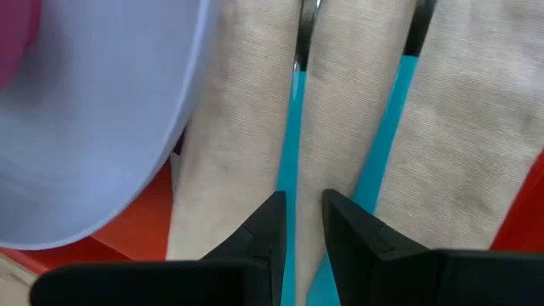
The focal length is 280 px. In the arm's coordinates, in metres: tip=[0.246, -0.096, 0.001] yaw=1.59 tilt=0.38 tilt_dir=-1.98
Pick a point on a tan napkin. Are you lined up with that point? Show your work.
Tan napkin: pixel (246, 127)
Going straight down, the gripper lands at: (305, 199)
Gap right in the picture ≈ -0.025 m
Gap up in the picture ≈ 0.027 m
Picture right, in the arm's axes = (cos(yaw), sin(yaw)) = (cos(1.59), sin(1.59)) = (-0.019, 1.000)
Picture up, in the arm's axes = (-sin(yaw), cos(yaw)) = (-1.000, -0.019)
Move = gap right * picture right + gap up * picture up = -0.025 * (-0.019, 1.000) + 0.027 * (-1.000, -0.019) = (-0.027, -0.026) m
Target = tip + move = (0.246, -0.096) + (-0.027, -0.026) = (0.219, -0.122) m
Distance to move = sqrt((-0.027)^2 + (-0.026)^2) = 0.037 m
Lined up (within 0.02 m)? 0.037 >= 0.02, so no
